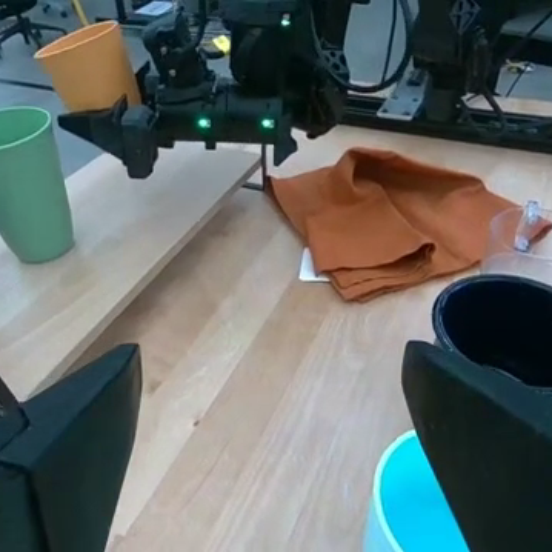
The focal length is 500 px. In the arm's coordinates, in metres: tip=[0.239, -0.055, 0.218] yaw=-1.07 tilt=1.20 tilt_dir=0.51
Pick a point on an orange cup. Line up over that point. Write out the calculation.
Orange cup: at (89, 69)
Spot straight below the gripper: below the picture
Gap right in the picture ≈ -0.134 m
Gap up in the picture ≈ 0.376 m
Picture right, in the arm's axes = (cos(yaw), sin(yaw)) = (cos(-1.07), sin(-1.07)) = (0.480, -0.877)
Picture up, in the arm's axes = (-sin(yaw), cos(yaw)) = (0.877, 0.480)
Move = gap right * picture right + gap up * picture up = -0.134 * (0.480, -0.877) + 0.376 * (0.877, 0.480) = (0.265, 0.298) m
Target = tip + move = (0.239, -0.055) + (0.265, 0.298) = (0.504, 0.243) m
Length of the move = sqrt(0.265^2 + 0.298^2) = 0.399 m
Lined up before moving (within 0.02 m)? 0.399 >= 0.02, so no
